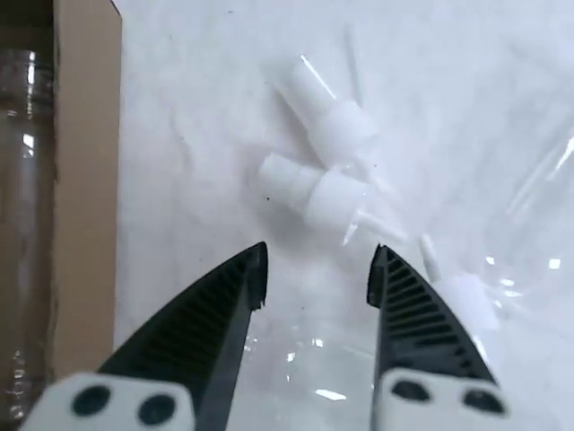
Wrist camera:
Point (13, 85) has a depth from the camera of 16.3 centimeters.
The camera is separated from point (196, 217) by 16.6 centimeters.
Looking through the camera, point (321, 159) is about 16.5 centimeters away.
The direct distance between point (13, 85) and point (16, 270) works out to 7.4 centimeters.
